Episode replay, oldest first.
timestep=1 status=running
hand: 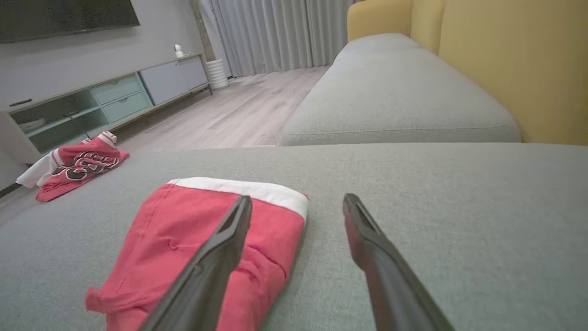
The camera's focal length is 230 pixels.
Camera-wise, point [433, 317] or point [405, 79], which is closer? Point [433, 317]
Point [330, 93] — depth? 28 in
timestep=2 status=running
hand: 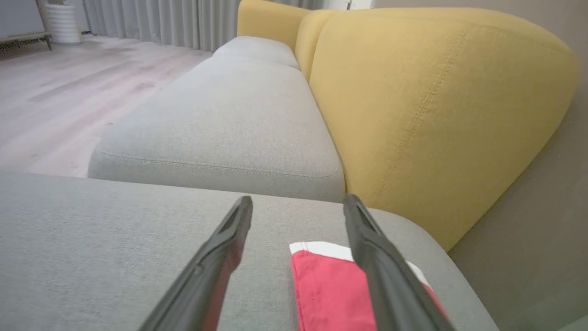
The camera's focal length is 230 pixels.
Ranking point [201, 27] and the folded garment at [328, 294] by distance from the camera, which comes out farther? Point [201, 27]
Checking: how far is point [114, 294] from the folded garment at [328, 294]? 7 in
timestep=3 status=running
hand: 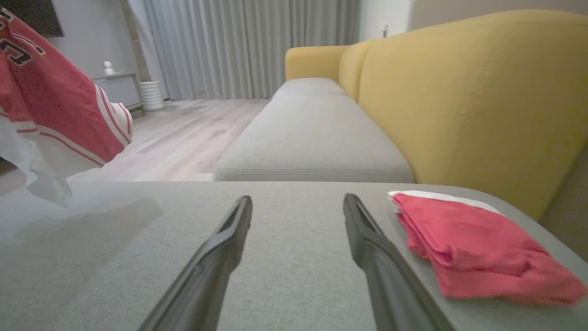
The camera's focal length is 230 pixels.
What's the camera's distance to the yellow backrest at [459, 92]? 18 in
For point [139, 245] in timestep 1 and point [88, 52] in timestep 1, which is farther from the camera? Point [88, 52] in timestep 1
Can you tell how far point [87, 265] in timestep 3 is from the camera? 10 in
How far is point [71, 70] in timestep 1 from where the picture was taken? 70 in
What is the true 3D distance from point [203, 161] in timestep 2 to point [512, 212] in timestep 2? 25 in
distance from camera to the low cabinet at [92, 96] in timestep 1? 65 in
